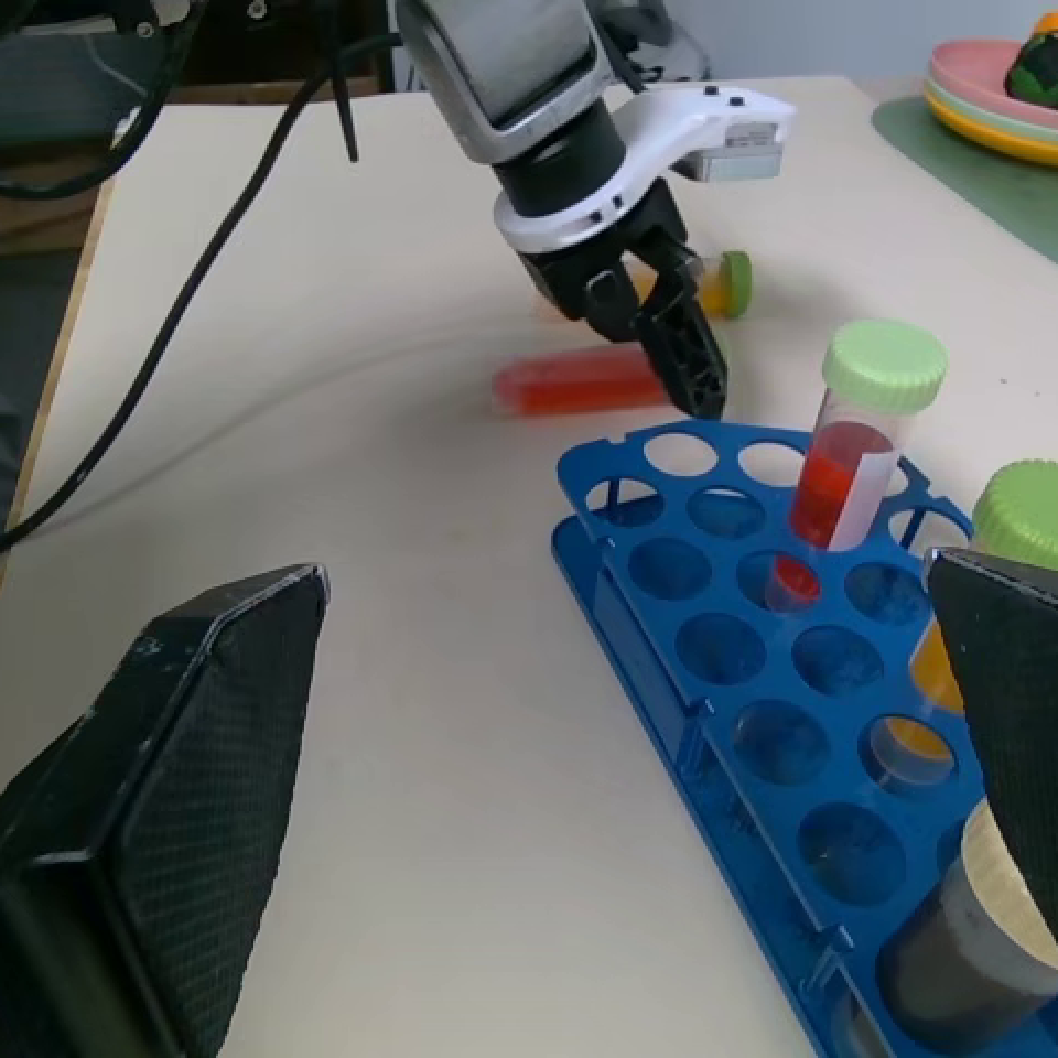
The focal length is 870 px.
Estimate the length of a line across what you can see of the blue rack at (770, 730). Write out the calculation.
True size ≈ 19.4 cm
Endpoints: (755, 429), (784, 990)
Size in the image = sqrt((784 - 755)^2 + (990 - 429)^2) = 562 px
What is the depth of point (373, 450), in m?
0.39
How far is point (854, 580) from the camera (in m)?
0.29
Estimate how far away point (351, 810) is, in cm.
27.1
